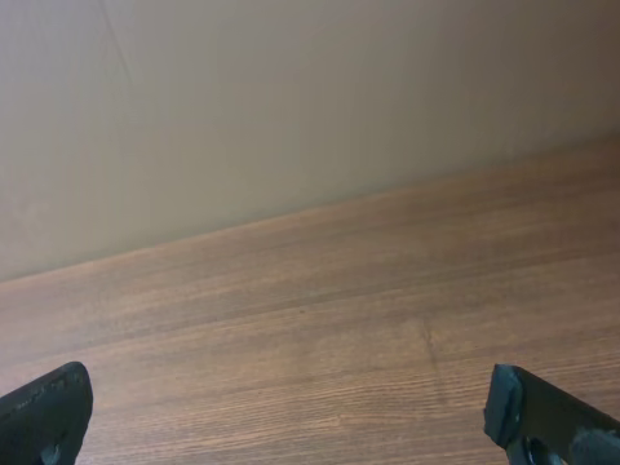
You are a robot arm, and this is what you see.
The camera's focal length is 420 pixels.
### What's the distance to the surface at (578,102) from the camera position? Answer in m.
Approximately 0.57 metres

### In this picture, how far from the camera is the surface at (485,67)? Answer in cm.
Approximately 55 centimetres

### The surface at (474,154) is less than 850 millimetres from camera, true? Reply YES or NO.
YES

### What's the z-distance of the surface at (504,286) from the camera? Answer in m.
Approximately 0.38 metres

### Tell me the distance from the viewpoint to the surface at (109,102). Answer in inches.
Approximately 22 inches

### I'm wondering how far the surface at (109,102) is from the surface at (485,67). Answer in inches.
Approximately 20 inches

